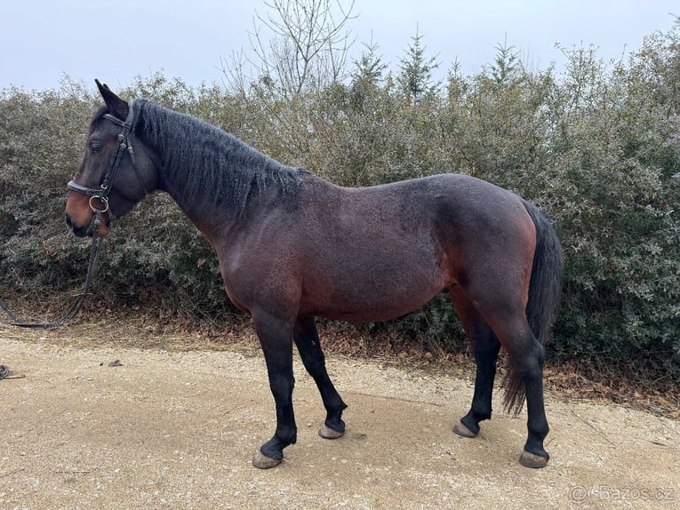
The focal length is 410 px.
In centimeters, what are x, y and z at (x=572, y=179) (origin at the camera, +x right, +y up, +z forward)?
(217, 71, 381)

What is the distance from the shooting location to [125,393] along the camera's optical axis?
348 cm

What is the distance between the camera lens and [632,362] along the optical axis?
151 inches

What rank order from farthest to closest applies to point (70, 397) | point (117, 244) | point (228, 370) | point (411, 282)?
point (117, 244)
point (228, 370)
point (70, 397)
point (411, 282)

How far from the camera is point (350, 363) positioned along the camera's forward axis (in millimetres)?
4360

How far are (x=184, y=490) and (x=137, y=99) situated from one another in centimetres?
224

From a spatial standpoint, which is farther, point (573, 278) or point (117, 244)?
point (117, 244)

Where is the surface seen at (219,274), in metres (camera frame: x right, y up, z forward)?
(-1.56, -0.25, 5.26)

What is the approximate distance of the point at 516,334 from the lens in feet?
7.62

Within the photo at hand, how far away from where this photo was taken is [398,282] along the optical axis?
2346 mm

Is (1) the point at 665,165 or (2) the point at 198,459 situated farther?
(1) the point at 665,165

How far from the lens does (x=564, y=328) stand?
4.11 m

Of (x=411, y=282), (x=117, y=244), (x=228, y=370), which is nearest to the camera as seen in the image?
(x=411, y=282)

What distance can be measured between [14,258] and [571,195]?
718cm

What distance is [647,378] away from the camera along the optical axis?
3.81 meters

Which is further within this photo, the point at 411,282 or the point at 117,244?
the point at 117,244

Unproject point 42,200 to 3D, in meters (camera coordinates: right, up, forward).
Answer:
(-4.49, 0.83, 6.14)

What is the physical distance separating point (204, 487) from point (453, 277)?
1852 millimetres

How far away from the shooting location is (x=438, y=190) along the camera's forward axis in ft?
7.89

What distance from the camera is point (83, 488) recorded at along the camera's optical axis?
7.28 feet

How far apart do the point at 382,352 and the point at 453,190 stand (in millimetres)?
2669

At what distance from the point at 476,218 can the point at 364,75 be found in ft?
18.3

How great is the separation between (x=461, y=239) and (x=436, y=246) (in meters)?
0.15
